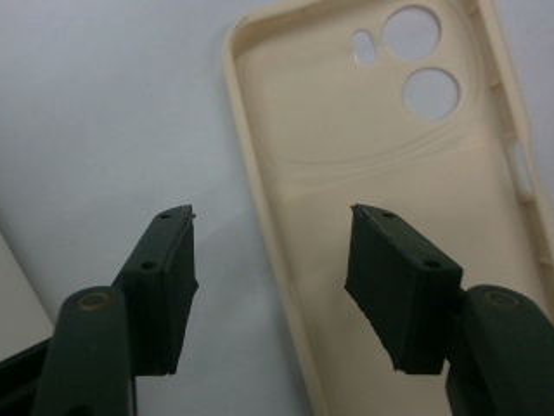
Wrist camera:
Input: Estimate how far from the lens the spot at pixel (385,144) is.
a) 5.0 in
b) 2.5 in
Output: a
Input: Depth-wise, the spot at pixel (83,259) or the spot at pixel (431,340): which comes first?
a) the spot at pixel (431,340)
b) the spot at pixel (83,259)
Output: a
Input: distance the spot at pixel (83,259) and the spot at pixel (385,144)
a) 9.0 in
b) 4.4 in
Output: b
Input: Next, the distance between the spot at pixel (128,89) and the spot at pixel (419,85).
a) 1.9 in
b) 3.9 in
c) 0.9 in
d) 8.1 in
Output: b
Input: How far does the spot at pixel (123,52) lie from the point of view of this shot?
a) 7.9 in
b) 5.1 in
Output: b
